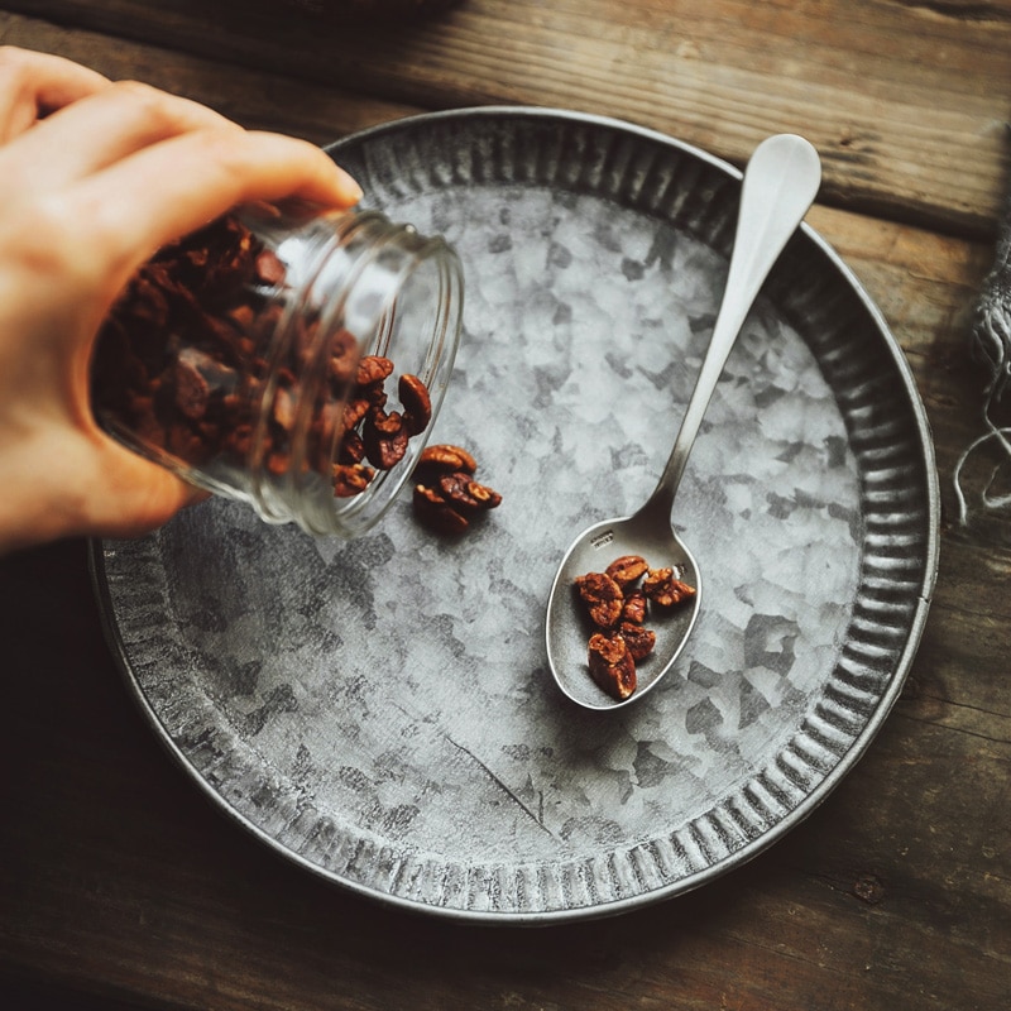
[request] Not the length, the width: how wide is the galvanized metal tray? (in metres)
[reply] 0.263 m
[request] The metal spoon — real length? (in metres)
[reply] 0.196 m
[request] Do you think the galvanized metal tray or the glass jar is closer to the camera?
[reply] the glass jar
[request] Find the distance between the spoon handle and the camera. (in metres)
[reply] 0.456 m
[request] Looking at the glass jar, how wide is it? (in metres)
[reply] 0.091 m
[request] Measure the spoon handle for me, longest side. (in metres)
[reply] 0.130 m
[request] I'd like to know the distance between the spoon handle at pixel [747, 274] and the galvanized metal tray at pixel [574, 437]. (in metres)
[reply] 0.078 m
